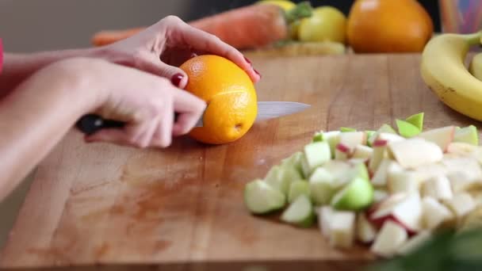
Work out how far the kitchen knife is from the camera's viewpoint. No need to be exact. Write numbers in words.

One thousand twelve millimetres

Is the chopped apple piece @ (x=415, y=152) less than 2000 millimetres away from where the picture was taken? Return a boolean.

True

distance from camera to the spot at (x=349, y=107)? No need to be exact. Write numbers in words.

One thousand forty-seven millimetres

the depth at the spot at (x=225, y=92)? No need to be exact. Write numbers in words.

Nine hundred thirty-five millimetres

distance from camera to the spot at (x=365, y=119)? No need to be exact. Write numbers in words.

One thousand eighteen millimetres

